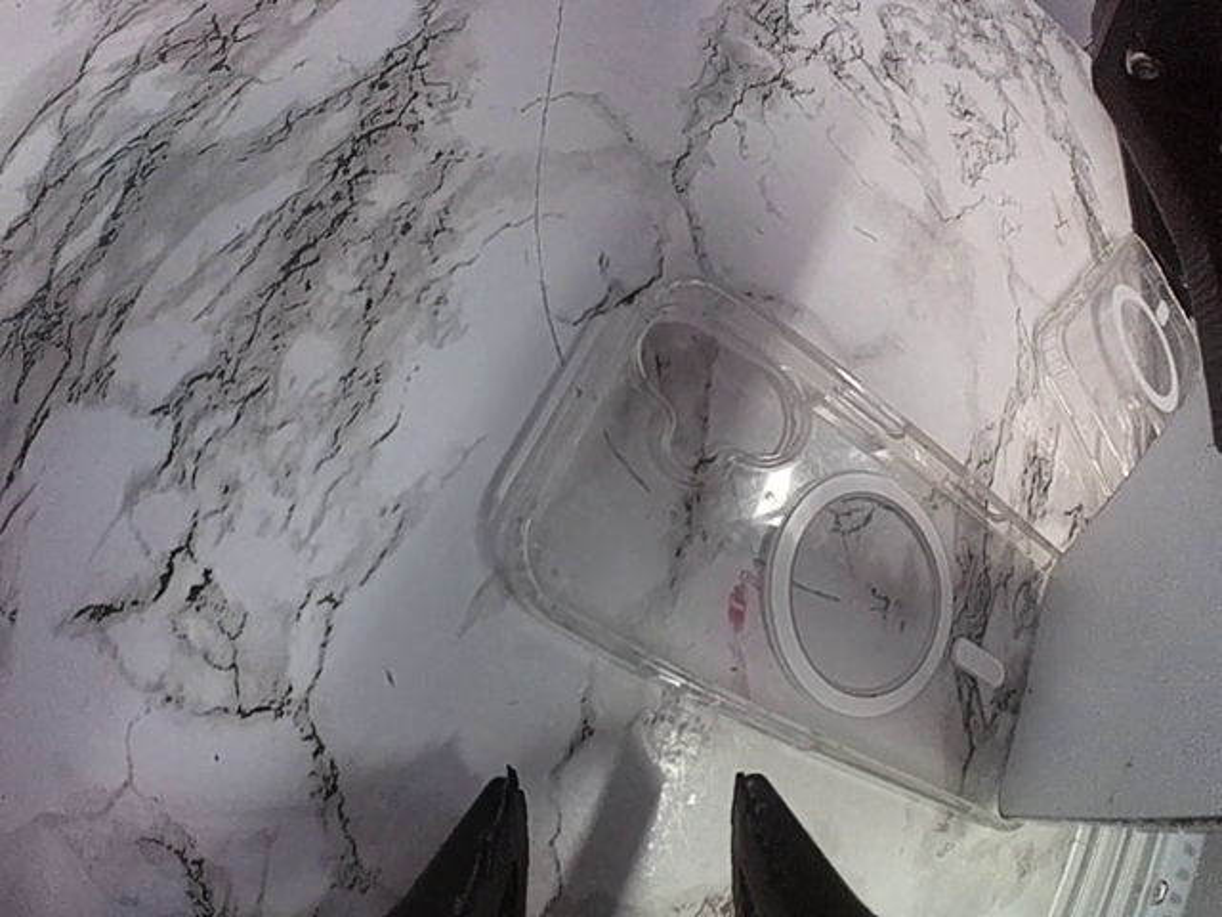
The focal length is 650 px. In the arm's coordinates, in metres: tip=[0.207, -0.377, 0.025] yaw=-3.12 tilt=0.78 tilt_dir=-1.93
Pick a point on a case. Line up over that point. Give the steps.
Case: pixel (718, 514)
Going straight down, the gripper lands at: (600, 789)
Gap right in the image: about 0.025 m
Gap up in the image: about 0.052 m
Image right, in the arm's axes = (cos(yaw), sin(yaw)) = (cos(-3.12), sin(-3.12)) = (-1.000, -0.022)
Image up, in the arm's axes = (-sin(yaw), cos(yaw)) = (0.022, -1.000)
Move = gap right * image right + gap up * image up = 0.025 * (-1.000, -0.022) + 0.052 * (0.022, -1.000) = (-0.024, -0.053) m
Goal = tip + move = (0.207, -0.377) + (-0.024, -0.053) = (0.183, -0.430) m
Length of the move = sqrt((-0.024)^2 + (-0.053)^2) = 0.058 m
Already lined up (within 0.02 m)? 0.058 >= 0.02, so no
